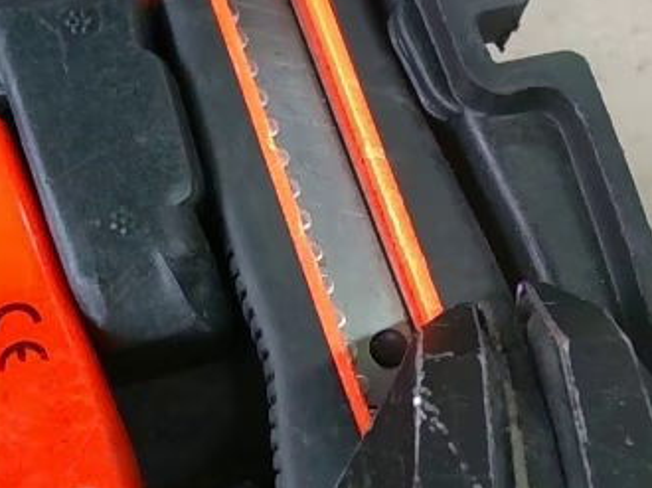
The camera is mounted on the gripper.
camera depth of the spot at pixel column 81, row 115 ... 10.2 centimeters.
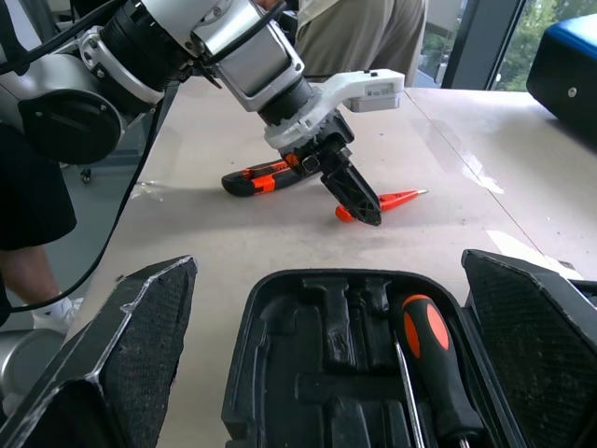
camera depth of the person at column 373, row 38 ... 88.8 centimeters.
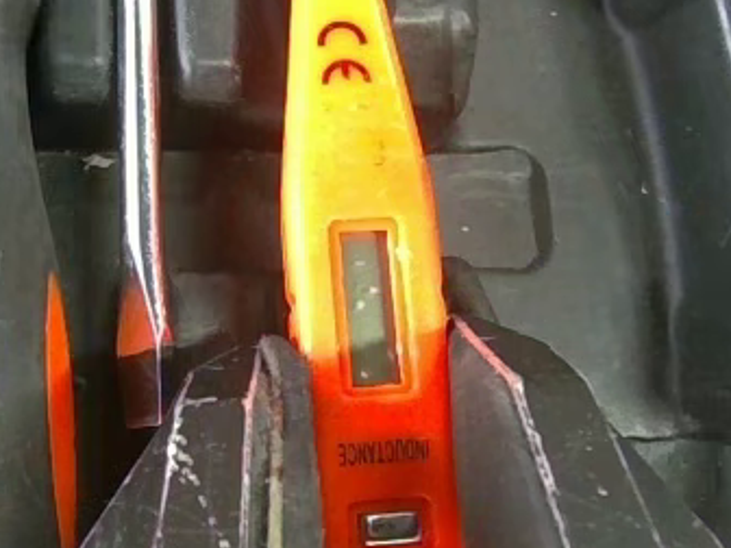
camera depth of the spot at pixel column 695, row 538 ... 6.3 centimeters.
